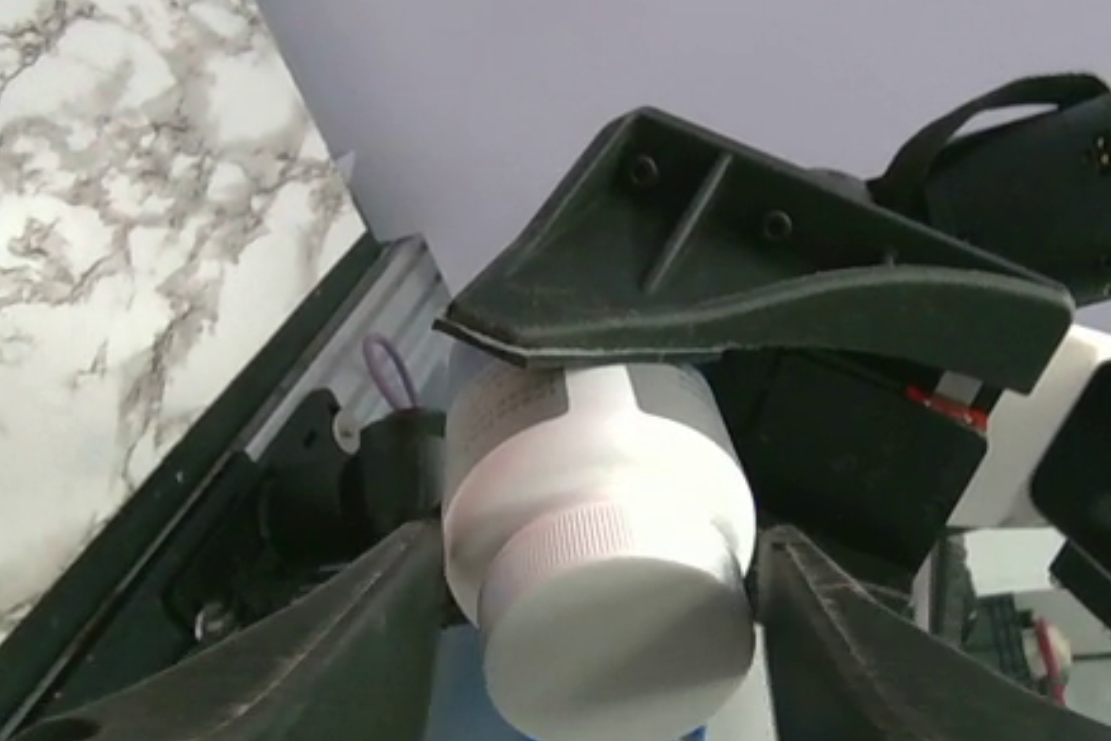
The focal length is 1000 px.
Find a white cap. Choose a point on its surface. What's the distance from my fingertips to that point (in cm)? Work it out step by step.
Where the fingertips would meet: pixel (598, 538), depth ≈ 14.9 cm
White cap: pixel (615, 615), depth ≈ 13.3 cm
Forward = object depth − fingertip depth = 13.3 − 14.9 = -1.6 cm
Right of the fingertips ≈ 0.3 cm
Down from the fingertips ≈ 0.8 cm
Distance = √(forward² + right² + down²) = √((-1.6)² + 0.3² + 0.8²) = 1.8 cm
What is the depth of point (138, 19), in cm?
56.2
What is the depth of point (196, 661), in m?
0.092
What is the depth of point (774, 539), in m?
0.130
